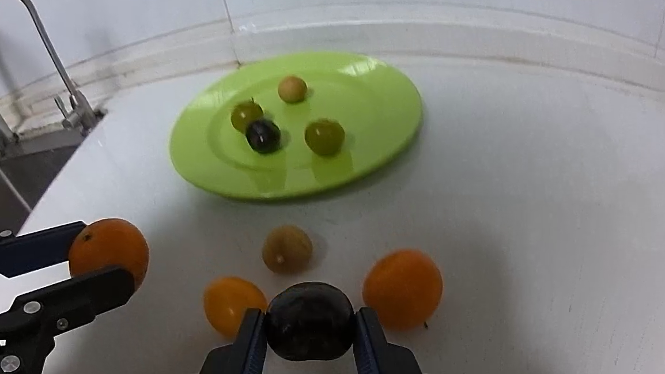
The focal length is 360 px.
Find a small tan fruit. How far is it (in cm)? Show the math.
Location: (286, 248)
Opposite edges: (262, 249), (312, 249)
Size in pixels = 312 - 262 = 50 px
True size ≈ 2.8 cm
Depth = focal length * true size / size in pixels = 360 * 2.8 / 50 = 20.2 cm
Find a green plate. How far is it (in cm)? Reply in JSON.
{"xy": [360, 92], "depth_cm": 31.4}
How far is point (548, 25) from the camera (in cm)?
30.4
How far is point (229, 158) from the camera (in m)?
0.282
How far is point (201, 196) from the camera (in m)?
0.268
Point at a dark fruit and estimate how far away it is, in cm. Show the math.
Location: (309, 321)
Opposite edges: (265, 322), (354, 320)
Size in pixels = sqrt((354 - 265)^2 + (322 - 320)^2) = 89 px
True size ≈ 2.9 cm
Depth = focal length * true size / size in pixels = 360 * 2.9 / 89 = 11.7 cm
